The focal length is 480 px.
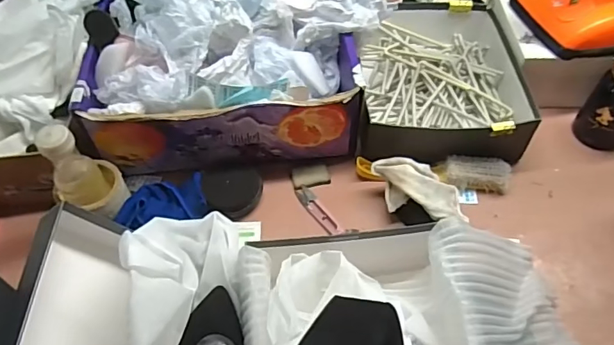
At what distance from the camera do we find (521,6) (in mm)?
812

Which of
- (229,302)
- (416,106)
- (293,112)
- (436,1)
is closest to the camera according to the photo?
(229,302)

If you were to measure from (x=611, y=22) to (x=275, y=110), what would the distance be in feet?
1.74

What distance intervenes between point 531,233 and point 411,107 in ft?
0.89

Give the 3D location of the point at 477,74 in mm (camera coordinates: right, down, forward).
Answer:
(302, -174, 847)

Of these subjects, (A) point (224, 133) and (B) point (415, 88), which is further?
(B) point (415, 88)

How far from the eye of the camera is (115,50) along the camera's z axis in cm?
69.4

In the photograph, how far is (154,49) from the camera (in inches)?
27.52

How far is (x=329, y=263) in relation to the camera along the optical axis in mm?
584

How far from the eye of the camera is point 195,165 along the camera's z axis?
29.39 inches

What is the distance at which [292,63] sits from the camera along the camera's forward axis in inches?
27.85

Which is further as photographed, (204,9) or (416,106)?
(416,106)

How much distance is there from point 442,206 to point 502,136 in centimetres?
14.0

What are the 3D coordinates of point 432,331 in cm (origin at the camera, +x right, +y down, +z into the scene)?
(14.3, 18.0, 54.4)

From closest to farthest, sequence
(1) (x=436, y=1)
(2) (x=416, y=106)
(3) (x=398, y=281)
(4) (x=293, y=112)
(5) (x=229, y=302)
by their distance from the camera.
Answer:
(5) (x=229, y=302) → (3) (x=398, y=281) → (4) (x=293, y=112) → (2) (x=416, y=106) → (1) (x=436, y=1)

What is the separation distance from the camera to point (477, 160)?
0.74 meters

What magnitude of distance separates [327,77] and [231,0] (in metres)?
0.19

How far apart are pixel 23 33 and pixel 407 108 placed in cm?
59.3

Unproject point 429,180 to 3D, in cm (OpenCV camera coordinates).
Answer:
(17.7, 1.2, 69.0)

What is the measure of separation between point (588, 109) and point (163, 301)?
708 mm

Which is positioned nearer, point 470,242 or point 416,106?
point 470,242

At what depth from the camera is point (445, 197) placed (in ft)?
2.26

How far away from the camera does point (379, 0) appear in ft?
2.44
